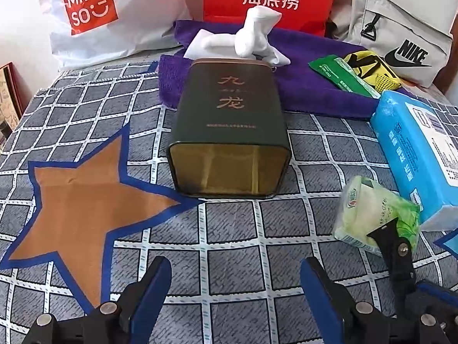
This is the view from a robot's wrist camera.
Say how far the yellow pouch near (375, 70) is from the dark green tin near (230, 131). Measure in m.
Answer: 0.329 meters
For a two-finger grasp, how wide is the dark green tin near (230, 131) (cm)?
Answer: 7.4 centimeters
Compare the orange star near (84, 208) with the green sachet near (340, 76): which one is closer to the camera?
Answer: The orange star
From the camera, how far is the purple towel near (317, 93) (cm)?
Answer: 23.1 centimeters
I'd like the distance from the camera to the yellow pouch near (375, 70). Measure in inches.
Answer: 11.8 inches
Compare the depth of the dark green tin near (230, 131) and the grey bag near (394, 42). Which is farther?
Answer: The grey bag
